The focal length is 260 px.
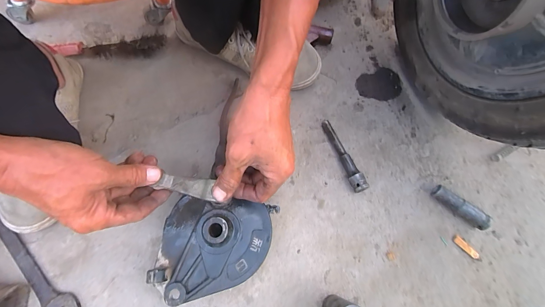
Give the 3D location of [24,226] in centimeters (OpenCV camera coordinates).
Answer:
(-31.4, 9.2, 33.2)

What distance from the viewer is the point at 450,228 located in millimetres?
374

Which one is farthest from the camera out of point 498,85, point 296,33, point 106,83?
point 106,83

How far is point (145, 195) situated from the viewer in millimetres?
312

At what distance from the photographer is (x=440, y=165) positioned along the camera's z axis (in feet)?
1.343

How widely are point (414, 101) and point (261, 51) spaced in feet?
1.057

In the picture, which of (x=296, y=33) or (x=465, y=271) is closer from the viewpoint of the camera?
(x=296, y=33)

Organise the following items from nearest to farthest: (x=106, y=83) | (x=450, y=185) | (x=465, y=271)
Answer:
(x=465, y=271) < (x=450, y=185) < (x=106, y=83)

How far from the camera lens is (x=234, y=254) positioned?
0.307m

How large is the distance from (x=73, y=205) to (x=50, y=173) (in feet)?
0.109

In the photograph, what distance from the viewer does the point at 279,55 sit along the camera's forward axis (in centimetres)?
24.8

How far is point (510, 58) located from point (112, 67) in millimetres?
571

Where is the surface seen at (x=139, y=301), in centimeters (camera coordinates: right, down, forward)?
(-16.5, 18.3, 32.5)

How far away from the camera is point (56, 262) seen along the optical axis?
33.8cm

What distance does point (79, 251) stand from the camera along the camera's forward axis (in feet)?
1.131

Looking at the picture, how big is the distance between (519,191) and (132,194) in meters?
0.548

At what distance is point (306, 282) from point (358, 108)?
0.283 meters

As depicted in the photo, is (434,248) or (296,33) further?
(434,248)

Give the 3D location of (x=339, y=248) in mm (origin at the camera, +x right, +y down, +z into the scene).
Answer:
(91, 128, 356)

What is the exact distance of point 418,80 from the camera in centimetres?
43.5

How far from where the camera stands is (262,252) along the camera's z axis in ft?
1.022

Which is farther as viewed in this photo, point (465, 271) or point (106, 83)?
point (106, 83)

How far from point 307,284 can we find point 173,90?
14.47 inches
